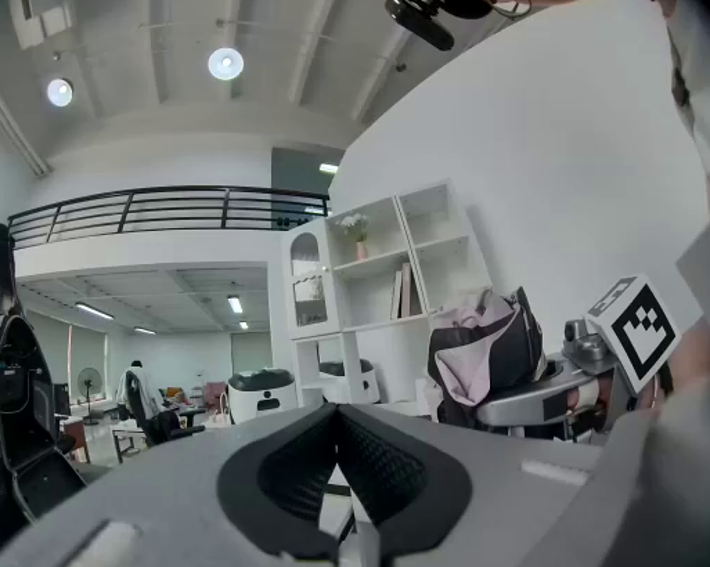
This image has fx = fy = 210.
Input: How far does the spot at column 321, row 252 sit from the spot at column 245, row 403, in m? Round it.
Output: 1.20 m.
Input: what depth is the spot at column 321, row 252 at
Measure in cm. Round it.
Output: 112 cm.
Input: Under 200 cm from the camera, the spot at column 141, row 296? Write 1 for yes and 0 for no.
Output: 0
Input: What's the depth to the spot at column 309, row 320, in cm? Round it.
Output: 106 cm.
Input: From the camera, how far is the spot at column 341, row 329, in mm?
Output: 991 mm.
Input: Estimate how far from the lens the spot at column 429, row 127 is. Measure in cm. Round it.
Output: 133 cm.
